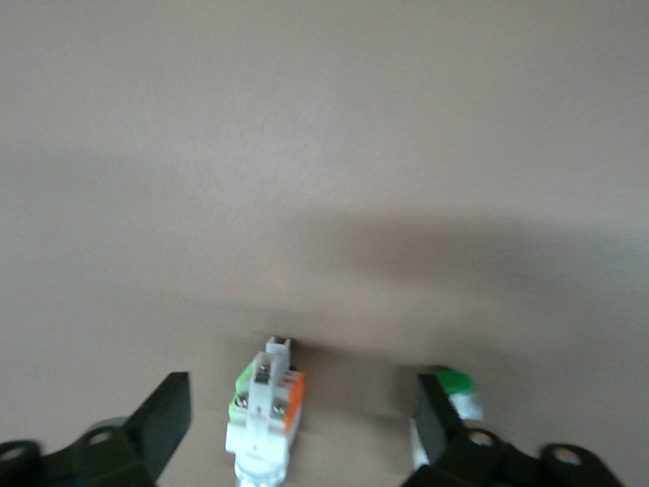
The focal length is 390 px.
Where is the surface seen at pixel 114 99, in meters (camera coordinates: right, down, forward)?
(-0.120, -0.083, 0.219)

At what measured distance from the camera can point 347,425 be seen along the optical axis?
0.728 feet

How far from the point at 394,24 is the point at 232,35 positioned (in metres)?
0.085

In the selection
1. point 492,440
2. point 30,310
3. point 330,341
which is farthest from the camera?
point 30,310

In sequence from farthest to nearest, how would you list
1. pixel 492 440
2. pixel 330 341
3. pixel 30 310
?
1. pixel 30 310
2. pixel 330 341
3. pixel 492 440

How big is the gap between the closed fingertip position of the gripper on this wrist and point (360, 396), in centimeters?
6.5

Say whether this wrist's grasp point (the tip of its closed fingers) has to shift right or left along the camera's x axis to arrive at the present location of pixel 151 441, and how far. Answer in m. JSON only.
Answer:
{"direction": "left", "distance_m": 0.043}

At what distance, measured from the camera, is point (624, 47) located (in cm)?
18.4

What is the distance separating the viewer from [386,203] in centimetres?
20.6

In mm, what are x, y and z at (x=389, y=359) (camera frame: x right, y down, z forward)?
(34, 61, 215)

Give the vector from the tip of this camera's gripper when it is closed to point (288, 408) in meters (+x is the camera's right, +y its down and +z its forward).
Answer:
(-0.009, 0.017, 0.028)

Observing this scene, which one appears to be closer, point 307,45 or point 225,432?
point 307,45

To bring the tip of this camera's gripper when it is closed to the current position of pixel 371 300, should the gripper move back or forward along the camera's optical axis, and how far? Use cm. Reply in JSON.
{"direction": "forward", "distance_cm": 4.8}

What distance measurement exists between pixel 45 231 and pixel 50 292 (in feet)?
0.122

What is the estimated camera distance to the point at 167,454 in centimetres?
13.0

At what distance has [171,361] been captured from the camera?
0.232 metres

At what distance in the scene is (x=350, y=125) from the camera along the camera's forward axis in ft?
0.669

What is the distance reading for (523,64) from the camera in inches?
7.49

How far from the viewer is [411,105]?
19.9cm

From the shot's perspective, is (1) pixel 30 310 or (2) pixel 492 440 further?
(1) pixel 30 310

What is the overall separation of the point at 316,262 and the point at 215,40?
0.130 m

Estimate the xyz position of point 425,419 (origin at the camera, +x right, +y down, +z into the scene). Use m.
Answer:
(0.034, 0.059, 0.135)

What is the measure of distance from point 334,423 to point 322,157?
0.487ft

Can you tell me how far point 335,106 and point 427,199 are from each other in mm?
68

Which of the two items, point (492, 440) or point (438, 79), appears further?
point (438, 79)

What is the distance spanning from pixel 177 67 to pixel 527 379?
25.1 centimetres

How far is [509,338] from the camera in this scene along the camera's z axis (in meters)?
0.205
